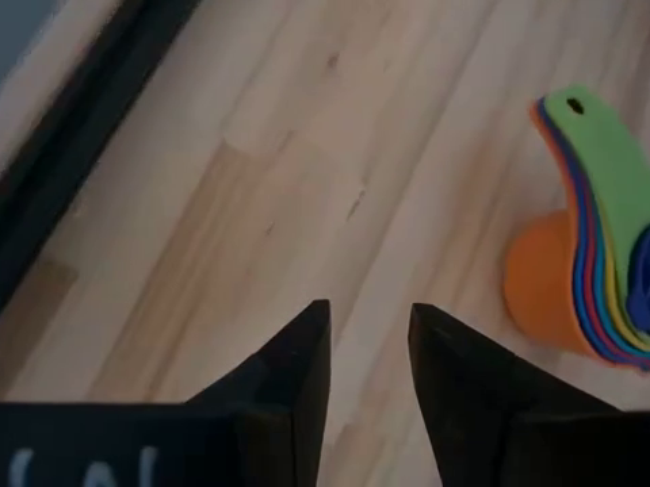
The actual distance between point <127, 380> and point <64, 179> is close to 0.085 meters.
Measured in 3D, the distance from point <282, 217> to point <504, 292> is 0.137 meters.
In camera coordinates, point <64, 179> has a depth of 0.166 meters.
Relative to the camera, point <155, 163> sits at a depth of 0.189 meters.
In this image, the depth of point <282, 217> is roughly 0.208 meters.
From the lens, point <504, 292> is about 0.249 meters away.
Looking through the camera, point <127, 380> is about 0.184 meters away.
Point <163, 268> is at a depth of 0.190 meters.
